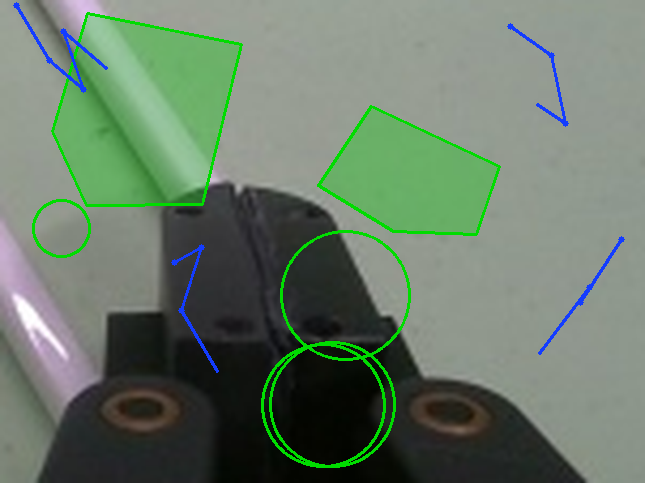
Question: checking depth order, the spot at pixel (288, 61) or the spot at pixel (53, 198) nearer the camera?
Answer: The spot at pixel (53, 198).

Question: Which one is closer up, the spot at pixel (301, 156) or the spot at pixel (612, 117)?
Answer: The spot at pixel (301, 156).

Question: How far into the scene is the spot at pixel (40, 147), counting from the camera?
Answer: 0.117 m.

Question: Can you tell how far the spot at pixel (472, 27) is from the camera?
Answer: 0.151 m.

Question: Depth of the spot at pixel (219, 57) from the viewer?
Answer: 0.133 m.

